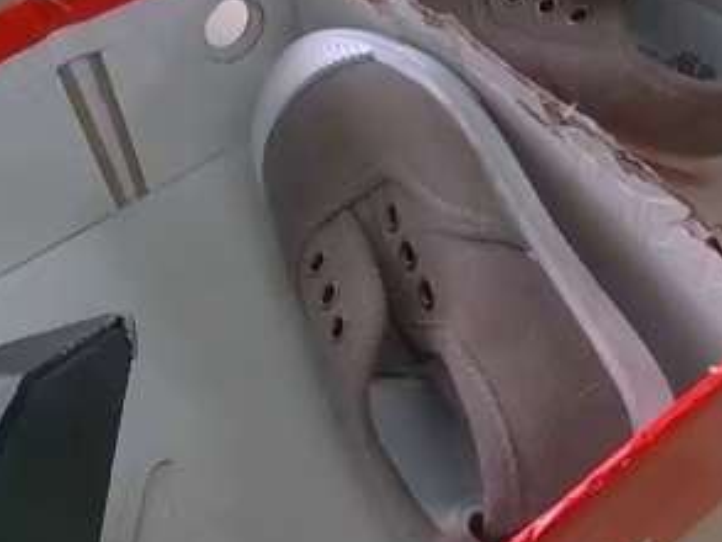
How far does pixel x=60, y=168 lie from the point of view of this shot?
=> That's 27.1 centimeters.
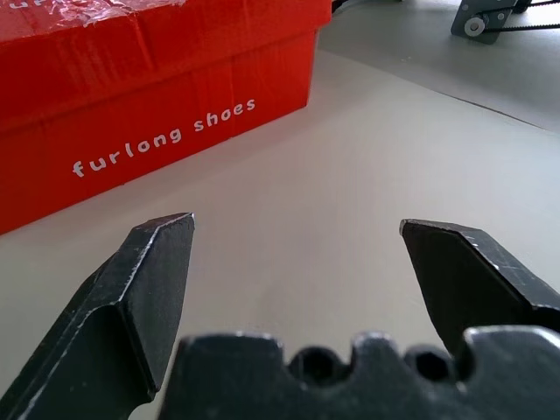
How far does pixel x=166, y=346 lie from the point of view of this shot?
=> That's 7.5 centimeters.
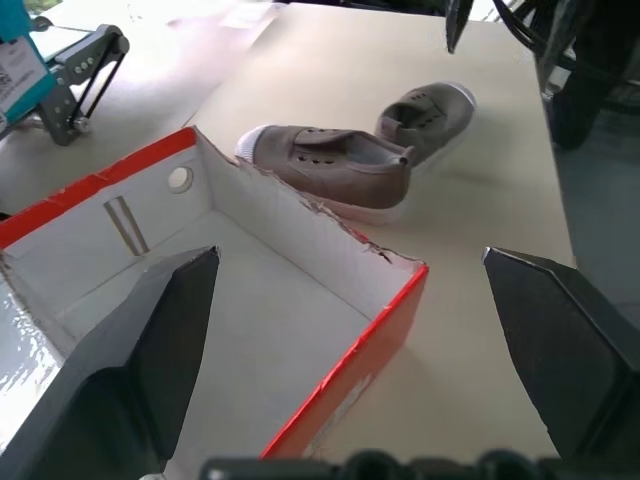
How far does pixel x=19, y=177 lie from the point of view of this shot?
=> That's 33.7 centimeters.
